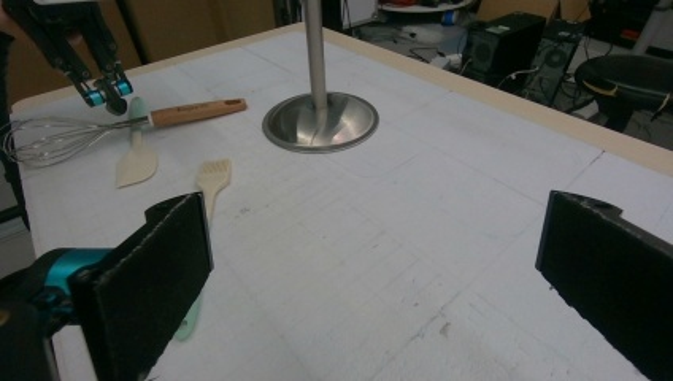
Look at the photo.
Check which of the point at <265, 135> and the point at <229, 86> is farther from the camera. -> point at <229, 86>
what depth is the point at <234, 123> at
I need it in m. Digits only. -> 0.447
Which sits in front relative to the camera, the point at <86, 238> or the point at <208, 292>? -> point at <208, 292>
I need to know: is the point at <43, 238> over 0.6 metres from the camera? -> No.
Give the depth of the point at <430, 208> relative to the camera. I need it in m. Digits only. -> 0.317
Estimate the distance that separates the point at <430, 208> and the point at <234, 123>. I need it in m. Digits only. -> 0.276
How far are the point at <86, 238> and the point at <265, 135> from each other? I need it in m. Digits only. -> 0.210
